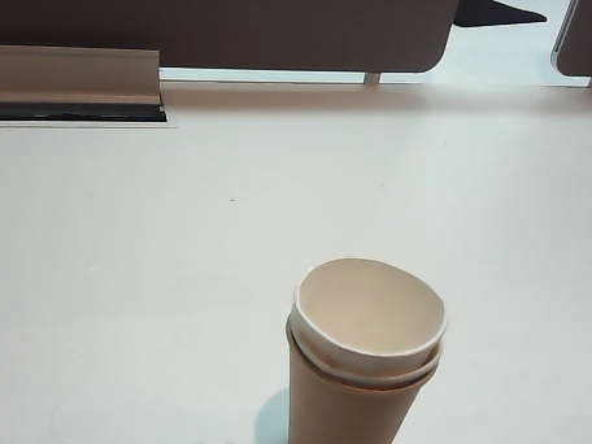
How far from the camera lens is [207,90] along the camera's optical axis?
2.608 ft

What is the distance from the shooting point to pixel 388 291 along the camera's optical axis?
0.999ft

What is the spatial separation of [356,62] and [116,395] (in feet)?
2.072

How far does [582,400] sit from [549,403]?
24 millimetres

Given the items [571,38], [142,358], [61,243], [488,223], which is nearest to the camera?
[142,358]

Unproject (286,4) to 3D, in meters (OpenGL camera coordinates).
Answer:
(-0.013, 0.282, -0.776)

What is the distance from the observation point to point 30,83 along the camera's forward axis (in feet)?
2.316

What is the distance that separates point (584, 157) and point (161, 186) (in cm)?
52.2

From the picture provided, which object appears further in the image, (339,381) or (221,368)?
(221,368)

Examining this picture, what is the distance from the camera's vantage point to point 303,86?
0.849 m

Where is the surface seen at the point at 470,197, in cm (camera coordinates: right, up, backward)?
(18.2, 2.5, -62.6)

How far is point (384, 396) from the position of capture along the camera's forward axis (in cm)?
25.9

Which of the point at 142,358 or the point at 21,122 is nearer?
the point at 142,358

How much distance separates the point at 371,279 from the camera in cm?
30.6

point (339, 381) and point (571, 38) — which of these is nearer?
point (339, 381)

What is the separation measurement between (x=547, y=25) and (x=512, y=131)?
700 millimetres

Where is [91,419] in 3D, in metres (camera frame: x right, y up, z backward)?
(-0.118, -0.115, -0.334)

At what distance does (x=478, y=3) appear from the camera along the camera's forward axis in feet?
4.795

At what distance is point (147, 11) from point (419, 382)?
621mm

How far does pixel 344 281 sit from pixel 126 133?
431 mm

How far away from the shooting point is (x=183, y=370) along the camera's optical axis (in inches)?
14.79

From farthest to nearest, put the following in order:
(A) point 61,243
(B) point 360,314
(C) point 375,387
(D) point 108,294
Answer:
(A) point 61,243, (D) point 108,294, (B) point 360,314, (C) point 375,387

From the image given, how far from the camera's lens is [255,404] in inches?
14.15
